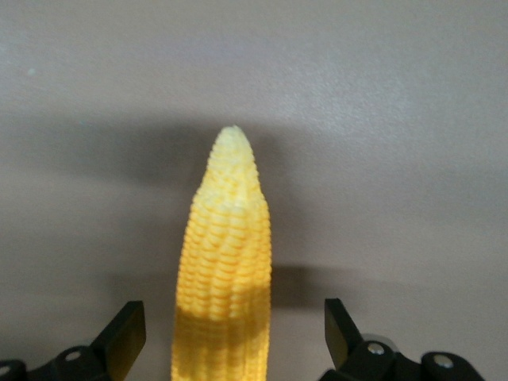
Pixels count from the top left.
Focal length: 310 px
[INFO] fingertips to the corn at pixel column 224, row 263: 0.049 m
